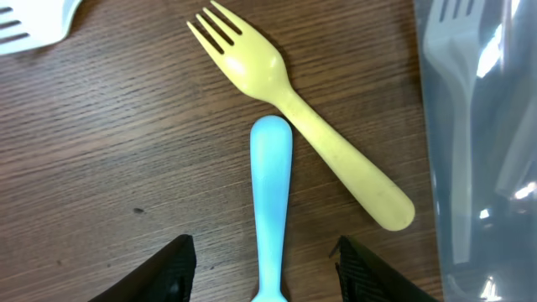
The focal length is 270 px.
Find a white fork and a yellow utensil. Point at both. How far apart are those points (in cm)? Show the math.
White fork: at (36, 20), depth ≈ 13.3 cm
Yellow utensil: at (250, 63), depth ≈ 13.6 cm
Difference across the image ≈ 10.8 cm
Depth difference = 13.6 − 13.3 = 0.3 cm
Distance = √(difference across the image² + depth difference²) = √(10.8² + 0.3²) = 10.8 cm
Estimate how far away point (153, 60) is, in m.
0.140
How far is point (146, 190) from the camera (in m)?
0.155
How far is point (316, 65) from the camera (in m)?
0.142
